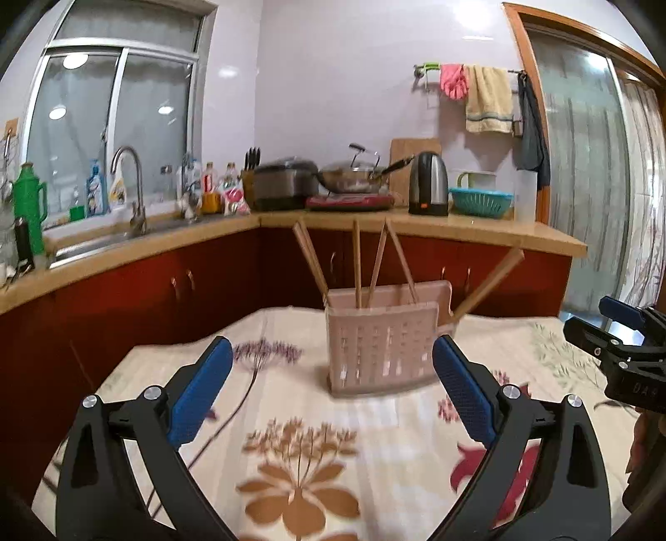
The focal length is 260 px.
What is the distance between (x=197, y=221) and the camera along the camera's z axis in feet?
3.083

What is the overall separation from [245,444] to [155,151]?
152.9 centimetres

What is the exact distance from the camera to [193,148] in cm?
123.8

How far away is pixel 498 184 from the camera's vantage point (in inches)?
38.68

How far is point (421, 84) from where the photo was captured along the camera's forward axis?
0.997 m

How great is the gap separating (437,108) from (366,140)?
1.366 ft

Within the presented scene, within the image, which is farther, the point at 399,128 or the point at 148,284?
the point at 399,128

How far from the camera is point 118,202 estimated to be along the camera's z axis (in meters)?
0.864

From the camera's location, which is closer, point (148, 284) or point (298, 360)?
point (298, 360)

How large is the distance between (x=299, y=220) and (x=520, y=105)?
1.154 metres

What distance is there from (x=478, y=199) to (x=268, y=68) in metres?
1.602

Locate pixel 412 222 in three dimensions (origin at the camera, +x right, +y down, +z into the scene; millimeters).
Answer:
(221, -129, 691)

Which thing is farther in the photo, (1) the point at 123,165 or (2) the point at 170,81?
(2) the point at 170,81

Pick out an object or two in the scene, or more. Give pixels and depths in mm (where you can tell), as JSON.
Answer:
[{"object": "chopsticks", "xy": [357, 261]}, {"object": "floral tablecloth", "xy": [300, 453], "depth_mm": 241}, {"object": "pink perforated utensil caddy", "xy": [381, 345], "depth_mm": 304}]

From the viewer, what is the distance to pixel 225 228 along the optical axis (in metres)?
0.810

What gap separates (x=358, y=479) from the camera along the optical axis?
206 mm

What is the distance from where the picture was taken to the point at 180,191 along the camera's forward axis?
1106 millimetres

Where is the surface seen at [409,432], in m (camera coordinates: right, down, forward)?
(0.095, 0.206, 0.265)
